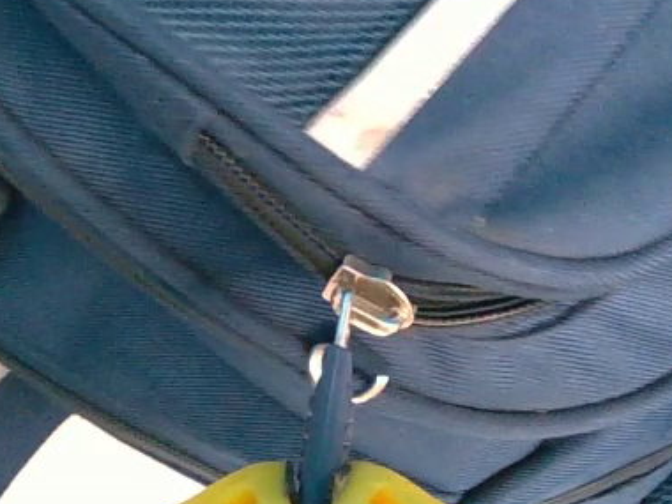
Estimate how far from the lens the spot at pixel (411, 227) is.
That's 4.4 inches.
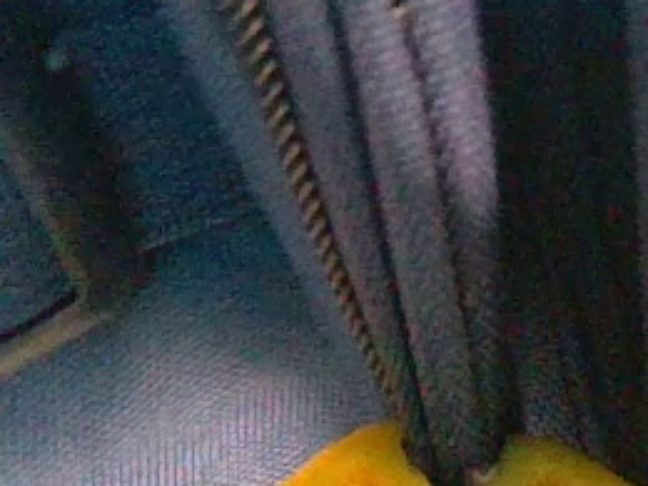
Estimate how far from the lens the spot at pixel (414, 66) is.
That's 2.8 inches.
